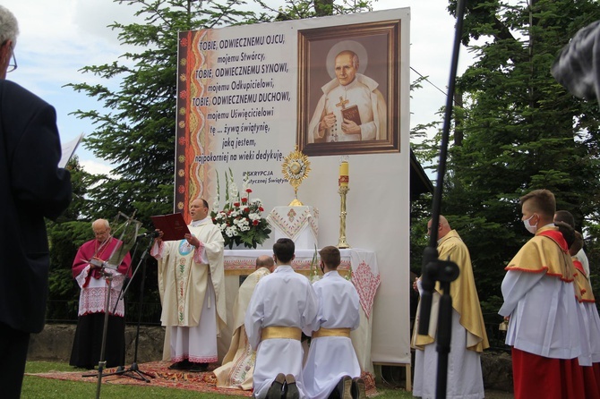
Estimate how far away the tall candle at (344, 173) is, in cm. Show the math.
Endpoints: (344, 161), (343, 186)
Actual span: about 37.3 cm
Span in the image = sqrt((344 - 343)^2 + (186 - 161)^2) = 25 px
Focal length: about 730 px
Distance = focal length * actual span / span in the image = 730 * 37.3 / 25 = 1089.2 cm
